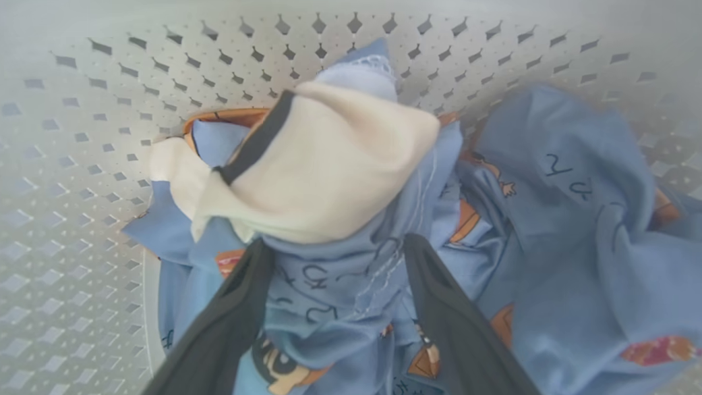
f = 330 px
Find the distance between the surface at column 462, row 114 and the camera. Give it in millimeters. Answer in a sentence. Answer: Relative to the camera, the surface at column 462, row 114 sits at a depth of 161mm.
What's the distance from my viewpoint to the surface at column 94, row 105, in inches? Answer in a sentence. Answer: The distance between the lens and the surface at column 94, row 105 is 5.2in.
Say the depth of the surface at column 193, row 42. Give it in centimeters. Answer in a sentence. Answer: Along the camera's viewing axis, the surface at column 193, row 42 is 11.4cm out.
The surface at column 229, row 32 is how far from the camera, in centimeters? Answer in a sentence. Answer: The surface at column 229, row 32 lies at roughly 11.1cm from the camera.
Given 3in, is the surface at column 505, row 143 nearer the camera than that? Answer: No
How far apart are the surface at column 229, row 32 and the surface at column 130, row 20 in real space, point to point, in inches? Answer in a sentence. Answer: The distance separating the surface at column 229, row 32 and the surface at column 130, row 20 is roughly 1.2in.
